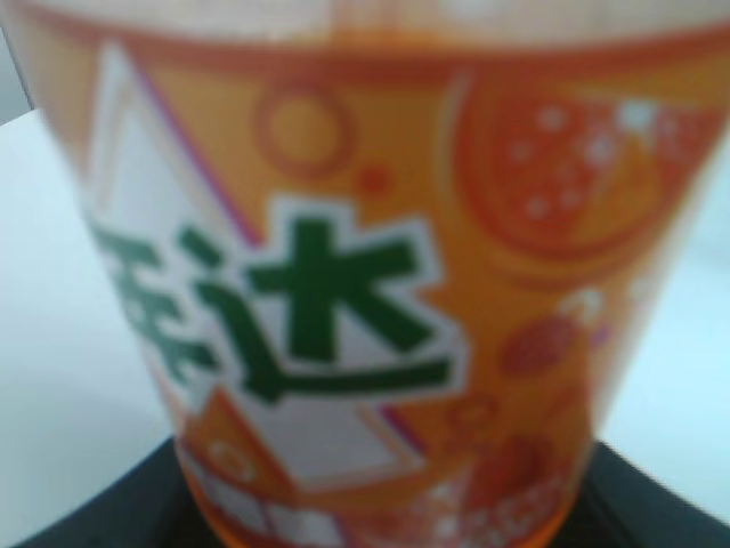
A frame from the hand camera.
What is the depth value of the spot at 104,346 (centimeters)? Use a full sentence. Along the camera's viewing axis, the spot at 104,346 is 21.4 centimeters out.
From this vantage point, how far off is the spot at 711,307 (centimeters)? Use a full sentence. Along the camera's viewing axis, the spot at 711,307 is 23.6 centimeters out.
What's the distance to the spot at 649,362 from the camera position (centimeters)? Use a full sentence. The spot at 649,362 is at a depth of 21.3 centimeters.
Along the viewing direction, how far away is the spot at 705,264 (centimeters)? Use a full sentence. From where the picture was taken, the spot at 705,264 is about 25.7 centimeters away.
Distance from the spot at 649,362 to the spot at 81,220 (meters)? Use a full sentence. The vector from the spot at 81,220 to the spot at 649,362 has a length of 0.260 meters.
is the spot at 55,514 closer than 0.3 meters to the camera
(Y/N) Y
